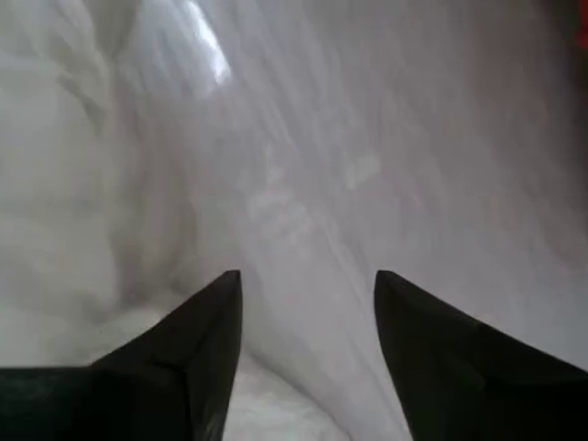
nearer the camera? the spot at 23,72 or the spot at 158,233 the spot at 23,72
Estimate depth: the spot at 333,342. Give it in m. 0.232 m
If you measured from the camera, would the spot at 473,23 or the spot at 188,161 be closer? the spot at 188,161
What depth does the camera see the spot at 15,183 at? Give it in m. 0.154 m
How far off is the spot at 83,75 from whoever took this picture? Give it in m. 0.154 m
